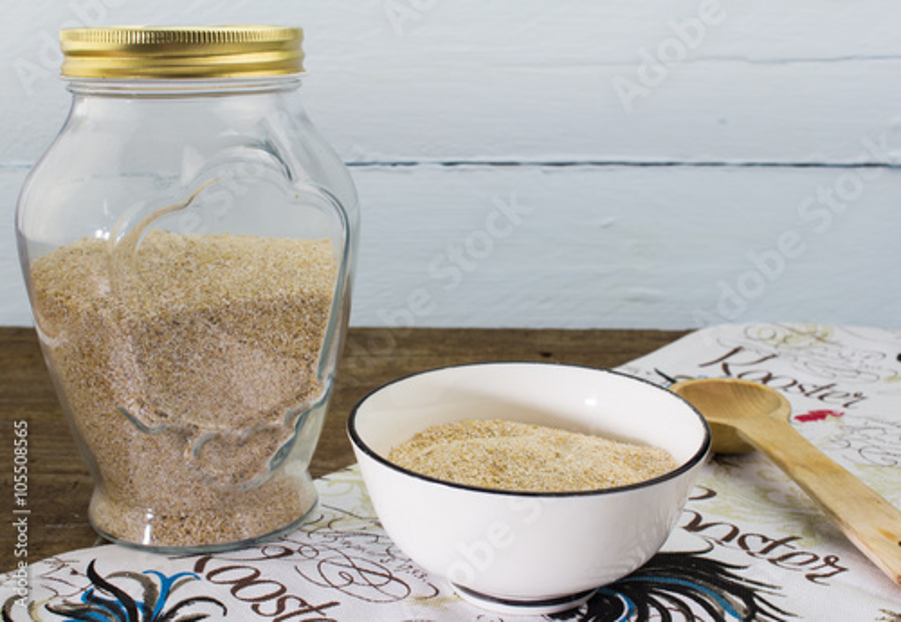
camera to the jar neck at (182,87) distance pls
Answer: 529 mm.
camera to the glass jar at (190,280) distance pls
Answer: 532 mm.
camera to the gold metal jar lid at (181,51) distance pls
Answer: 513 mm.
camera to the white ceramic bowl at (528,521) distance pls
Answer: 470 mm.
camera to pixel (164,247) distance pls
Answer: 535 mm.
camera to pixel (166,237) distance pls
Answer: 536 mm.
